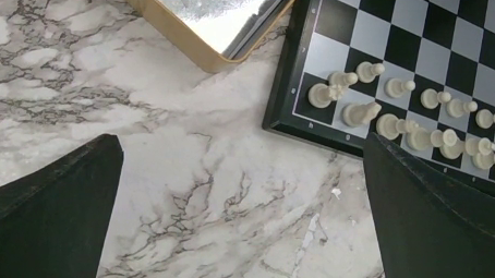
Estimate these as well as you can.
left or right for the chessboard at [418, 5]
Answer: right
How far in the gripper's pointing direction does the chessboard lie beyond the fingertips?
Answer: ~21.9 centimetres
